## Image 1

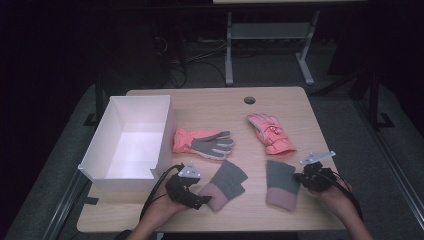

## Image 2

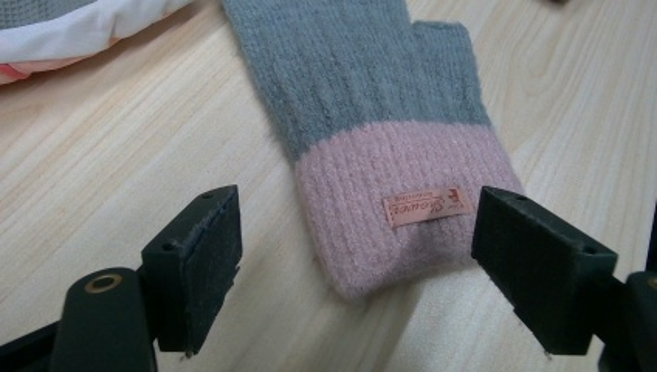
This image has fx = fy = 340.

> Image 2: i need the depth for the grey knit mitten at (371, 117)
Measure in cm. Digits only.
12.7
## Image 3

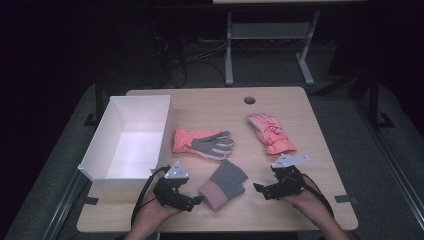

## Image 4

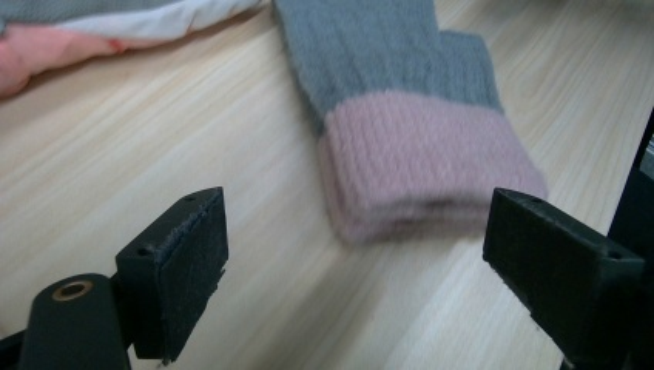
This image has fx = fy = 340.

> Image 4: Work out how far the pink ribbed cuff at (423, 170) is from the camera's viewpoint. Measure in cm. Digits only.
13.3
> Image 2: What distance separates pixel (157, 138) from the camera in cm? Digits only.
12.9
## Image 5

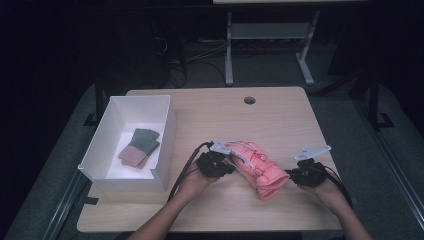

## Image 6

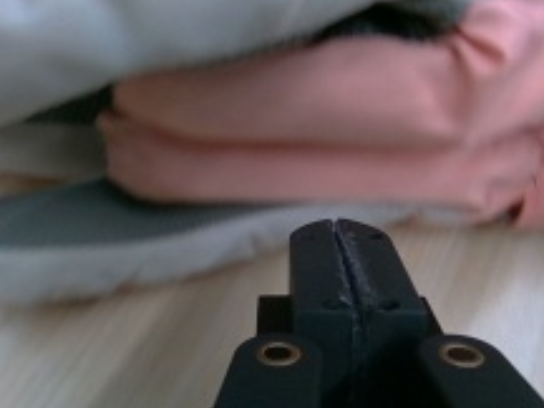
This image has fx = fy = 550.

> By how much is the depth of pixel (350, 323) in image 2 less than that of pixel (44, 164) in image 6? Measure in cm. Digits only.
3.3
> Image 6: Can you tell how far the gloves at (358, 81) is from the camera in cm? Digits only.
11.3
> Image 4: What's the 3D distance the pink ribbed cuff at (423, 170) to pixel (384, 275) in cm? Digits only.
4.7
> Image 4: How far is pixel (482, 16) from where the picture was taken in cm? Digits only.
22.8
